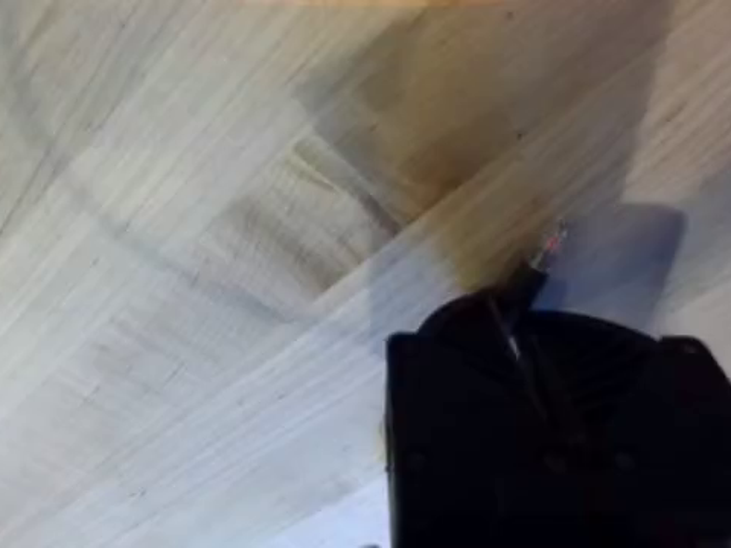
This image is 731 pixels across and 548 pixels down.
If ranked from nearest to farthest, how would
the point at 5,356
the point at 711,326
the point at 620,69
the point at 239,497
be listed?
the point at 620,69, the point at 711,326, the point at 5,356, the point at 239,497

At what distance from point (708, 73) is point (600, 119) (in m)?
0.03

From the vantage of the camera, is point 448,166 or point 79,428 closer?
point 448,166

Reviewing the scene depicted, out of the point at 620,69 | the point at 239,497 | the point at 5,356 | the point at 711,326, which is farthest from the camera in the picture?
the point at 239,497

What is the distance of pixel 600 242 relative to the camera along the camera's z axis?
192 millimetres

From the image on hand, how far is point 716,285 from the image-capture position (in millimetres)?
198

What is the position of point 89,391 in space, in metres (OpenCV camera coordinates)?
(-0.119, 0.051, 0.242)

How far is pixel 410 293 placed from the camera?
0.680 feet

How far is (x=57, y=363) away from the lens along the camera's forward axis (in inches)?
9.25

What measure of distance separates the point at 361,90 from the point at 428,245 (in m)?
0.06

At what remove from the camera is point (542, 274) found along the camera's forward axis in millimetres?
198

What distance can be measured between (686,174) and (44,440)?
287 mm

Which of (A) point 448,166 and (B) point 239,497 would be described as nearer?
(A) point 448,166

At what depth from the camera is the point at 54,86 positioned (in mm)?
177

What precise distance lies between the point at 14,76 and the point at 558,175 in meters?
0.17

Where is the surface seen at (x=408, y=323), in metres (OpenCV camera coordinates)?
(0.017, 0.019, 0.214)

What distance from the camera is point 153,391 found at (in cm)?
24.0

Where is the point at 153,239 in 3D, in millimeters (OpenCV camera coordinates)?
(-77, -12, 202)

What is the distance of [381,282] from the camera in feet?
0.68

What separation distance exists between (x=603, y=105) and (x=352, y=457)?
179 millimetres

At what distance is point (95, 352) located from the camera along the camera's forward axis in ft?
0.76

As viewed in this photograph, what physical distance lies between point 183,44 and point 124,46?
0.02 metres

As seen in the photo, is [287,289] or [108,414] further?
[108,414]
